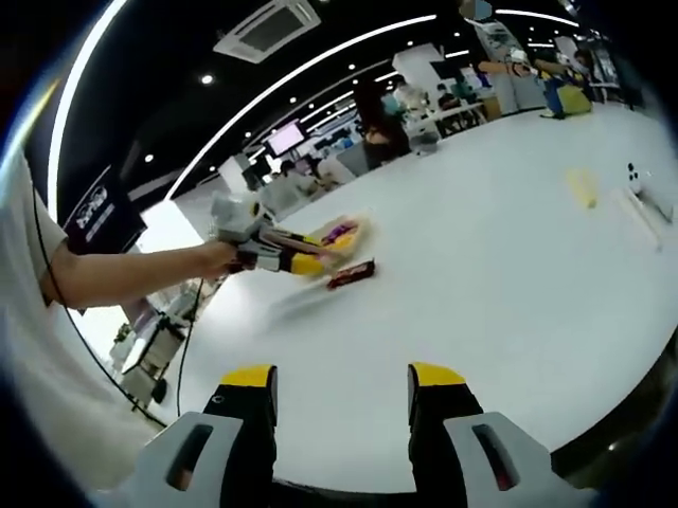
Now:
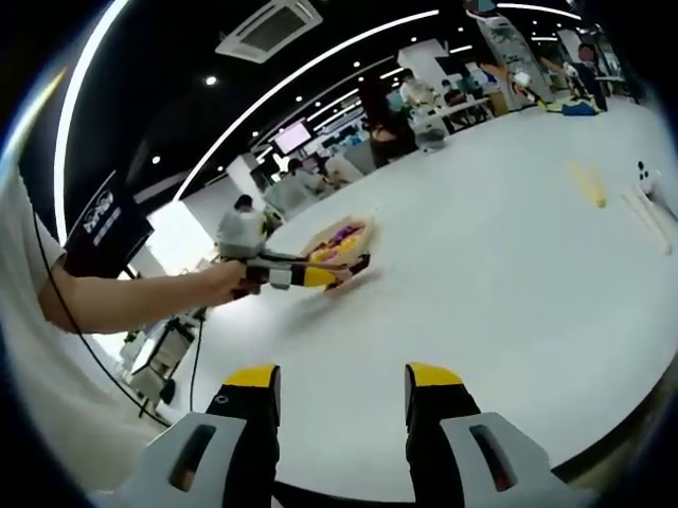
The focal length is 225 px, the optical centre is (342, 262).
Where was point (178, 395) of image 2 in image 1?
[170, 395]
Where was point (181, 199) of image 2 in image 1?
[173, 198]
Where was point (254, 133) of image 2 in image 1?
[247, 134]
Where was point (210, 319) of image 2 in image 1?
[200, 319]
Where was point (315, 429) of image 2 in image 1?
[312, 429]
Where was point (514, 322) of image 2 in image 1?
[511, 318]
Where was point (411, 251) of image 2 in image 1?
[406, 250]
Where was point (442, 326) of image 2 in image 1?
[439, 323]
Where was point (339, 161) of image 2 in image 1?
[331, 163]
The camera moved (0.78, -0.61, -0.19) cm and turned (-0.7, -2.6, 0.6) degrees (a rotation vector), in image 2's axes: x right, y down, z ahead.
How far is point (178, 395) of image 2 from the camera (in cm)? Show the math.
Same point in image 1: (170, 395)
Lens distortion: too large to triangulate
Depth ≈ 39.7 cm
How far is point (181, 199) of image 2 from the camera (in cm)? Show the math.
Same point in image 1: (173, 198)
Lens distortion: too large to triangulate
Depth ≈ 429.9 cm
